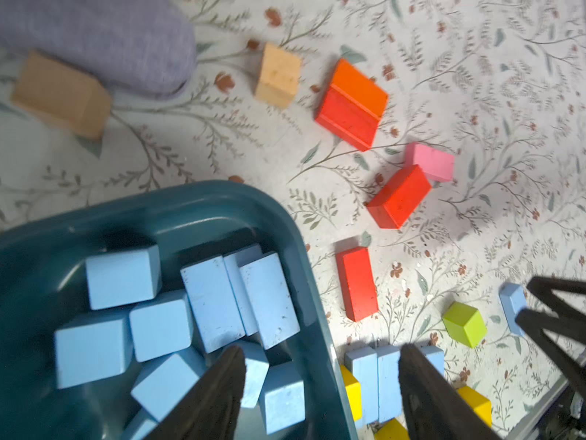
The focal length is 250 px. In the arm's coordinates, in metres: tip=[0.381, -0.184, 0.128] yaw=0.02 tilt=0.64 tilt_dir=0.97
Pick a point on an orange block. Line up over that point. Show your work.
Orange block: at (399, 197)
Where the gripper would land: (278, 296)
Offset right in the picture: about 0.112 m
Offset up in the picture: about 0.072 m
Picture right, in the arm's axes = (cos(yaw), sin(yaw)) = (cos(0.02), sin(0.02)) = (1.000, 0.020)
Picture up, in the arm's axes = (-sin(yaw), cos(yaw)) = (-0.020, 1.000)
Move = offset right * picture right + offset up * picture up = 0.112 * (1.000, 0.020) + 0.072 * (-0.020, 1.000) = (0.111, 0.074) m
New position = tip + move = (0.381, -0.184) + (0.111, 0.074) = (0.492, -0.110) m
Length of the move = sqrt(0.111^2 + 0.074^2) = 0.133 m
Lined up before the move (within 0.02 m)? 0.133 >= 0.02, so no
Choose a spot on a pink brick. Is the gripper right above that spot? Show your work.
Pink brick: at (436, 161)
Where the gripper would land: (278, 296)
Offset right in the picture: about 0.171 m
Offset up in the picture: about 0.112 m
Picture right, in the arm's axes = (cos(yaw), sin(yaw)) = (cos(0.02), sin(0.02)) = (1.000, 0.020)
Picture up, in the arm's axes = (-sin(yaw), cos(yaw)) = (-0.020, 1.000)
Move = offset right * picture right + offset up * picture up = 0.171 * (1.000, 0.020) + 0.112 * (-0.020, 1.000) = (0.169, 0.115) m
New position = tip + move = (0.381, -0.184) + (0.169, 0.115) = (0.550, -0.069) m
Length of the move = sqrt(0.169^2 + 0.115^2) = 0.204 m
Lined up (within 0.02 m)? 0.204 >= 0.02, so no
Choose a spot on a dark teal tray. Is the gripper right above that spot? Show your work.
Dark teal tray: at (203, 219)
Where the gripper would land: (278, 296)
Offset right in the picture: about -0.050 m
Offset up in the picture: about 0.054 m
Picture right, in the arm's axes = (cos(yaw), sin(yaw)) = (cos(0.02), sin(0.02)) = (1.000, 0.020)
Picture up, in the arm's axes = (-sin(yaw), cos(yaw)) = (-0.020, 1.000)
Move = offset right * picture right + offset up * picture up = -0.050 * (1.000, 0.020) + 0.054 * (-0.020, 1.000) = (-0.051, 0.053) m
New position = tip + move = (0.381, -0.184) + (-0.051, 0.053) = (0.330, -0.131) m
Length of the move = sqrt((-0.051)^2 + 0.053^2) = 0.074 m
Lined up (within 0.02 m)? 0.074 >= 0.02, so no
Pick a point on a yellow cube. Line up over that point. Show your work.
Yellow cube: at (479, 404)
Where the gripper would land: (278, 296)
Offset right in the picture: about 0.228 m
Offset up in the picture: about -0.140 m
Picture right, in the arm's axes = (cos(yaw), sin(yaw)) = (cos(0.02), sin(0.02)) = (1.000, 0.020)
Picture up, in the arm's axes = (-sin(yaw), cos(yaw)) = (-0.020, 1.000)
Move = offset right * picture right + offset up * picture up = 0.228 * (1.000, 0.020) + (-0.140) * (-0.020, 1.000) = (0.231, -0.135) m
New position = tip + move = (0.381, -0.184) + (0.231, -0.135) = (0.612, -0.319) m
Length of the move = sqrt(0.231^2 + (-0.135)^2) = 0.268 m
Lined up before the move (within 0.02 m)? 0.268 >= 0.02, so no
